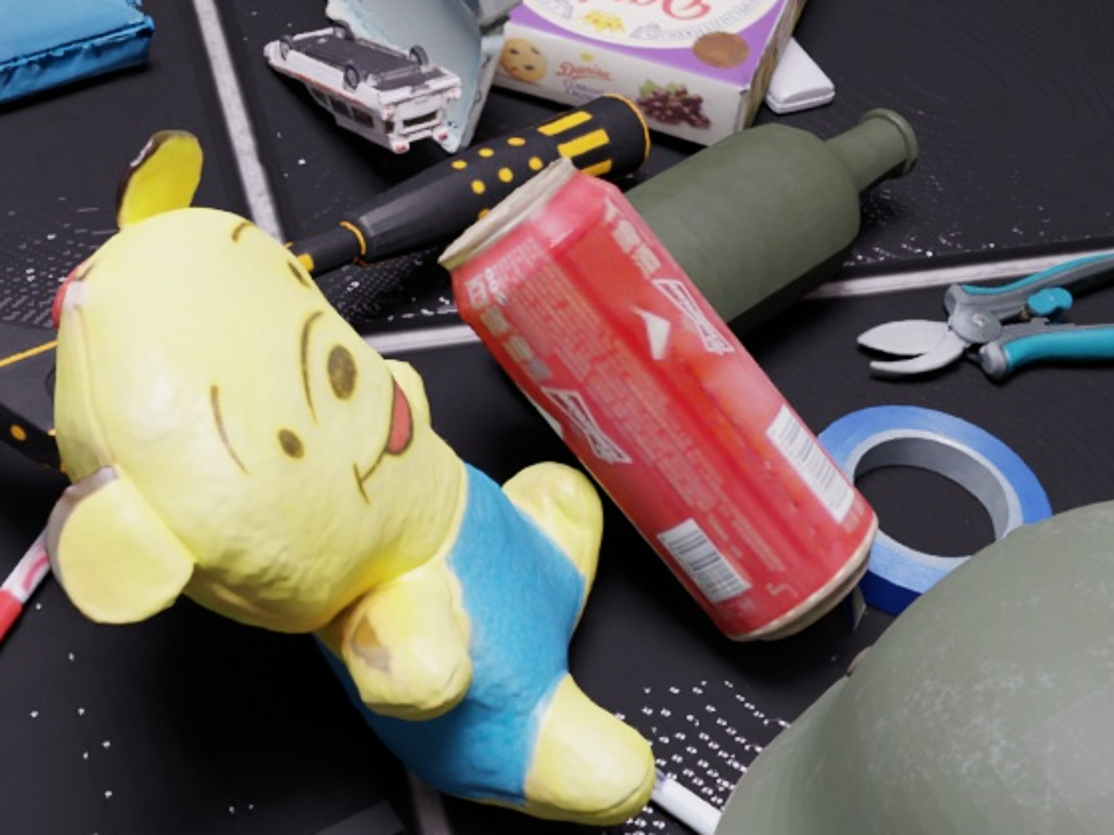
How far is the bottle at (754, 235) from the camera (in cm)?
72.5
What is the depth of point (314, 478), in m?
0.501
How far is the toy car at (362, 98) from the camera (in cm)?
76.8
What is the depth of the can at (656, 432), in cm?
61.2
